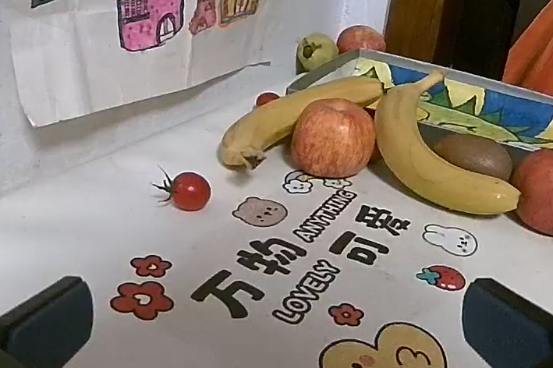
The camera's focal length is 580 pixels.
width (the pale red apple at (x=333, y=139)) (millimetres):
65
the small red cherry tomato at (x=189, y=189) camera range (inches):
14.6
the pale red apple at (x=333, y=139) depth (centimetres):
43.4
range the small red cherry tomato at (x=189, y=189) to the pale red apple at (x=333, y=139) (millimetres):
122
